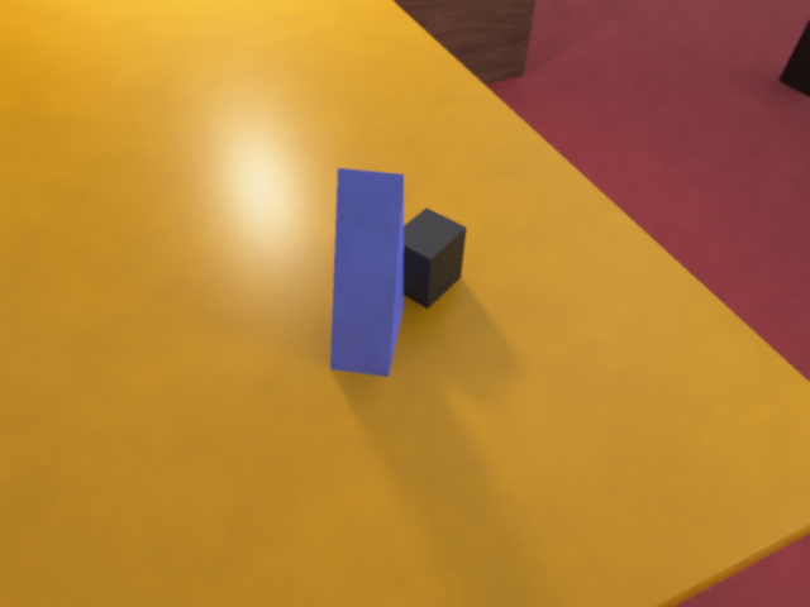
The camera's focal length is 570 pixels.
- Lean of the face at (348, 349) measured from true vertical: 28 degrees
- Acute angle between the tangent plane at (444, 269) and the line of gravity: 0 degrees
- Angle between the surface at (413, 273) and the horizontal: 90 degrees
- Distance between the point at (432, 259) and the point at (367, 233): 2.4 inches
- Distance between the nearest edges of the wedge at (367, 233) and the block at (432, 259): 0.5 inches
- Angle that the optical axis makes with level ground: 47 degrees
